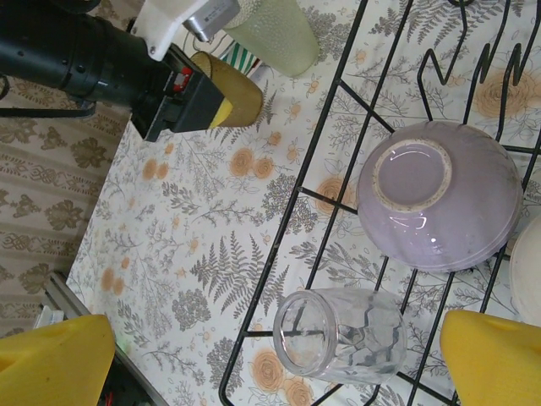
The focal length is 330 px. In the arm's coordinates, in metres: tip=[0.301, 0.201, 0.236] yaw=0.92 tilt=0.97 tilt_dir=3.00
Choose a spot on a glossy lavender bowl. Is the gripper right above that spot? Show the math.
Glossy lavender bowl: at (439, 194)
Where the gripper would land: (436, 324)
Error right in the picture ≈ 0.032 m
Error up in the picture ≈ 0.073 m
Picture right, in the arm's axes = (cos(yaw), sin(yaw)) = (cos(0.92), sin(0.92)) = (0.606, 0.796)
Picture up, in the arm's axes = (-sin(yaw), cos(yaw)) = (-0.796, 0.606)
Move = error right × picture right + error up × picture up = 0.032 × (0.606, 0.796) + 0.073 × (-0.796, 0.606) = (-0.039, 0.070) m
New position = tip + move = (0.301, 0.201) + (-0.039, 0.070) = (0.262, 0.271) m
Distance to move = √((-0.039)² + 0.070²) = 0.080 m
Lined up (within 0.02 m)? 0.080 ≥ 0.02, so no
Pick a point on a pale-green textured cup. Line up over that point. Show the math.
Pale-green textured cup: at (270, 34)
Where the gripper would land: (436, 324)
Error right in the picture ≈ -0.094 m
Error up in the picture ≈ 0.290 m
Picture right, in the arm's axes = (cos(yaw), sin(yaw)) = (cos(0.92), sin(0.92)) = (0.606, 0.796)
Picture up, in the arm's axes = (-sin(yaw), cos(yaw)) = (-0.796, 0.606)
Move = error right × picture right + error up × picture up = -0.094 × (0.606, 0.796) + 0.290 × (-0.796, 0.606) = (-0.288, 0.101) m
New position = tip + move = (0.301, 0.201) + (-0.288, 0.101) = (0.013, 0.302) m
Distance to move = √((-0.288)² + 0.101²) = 0.305 m
Lined up already (within 0.02 m)? 0.305 ≥ 0.02, so no
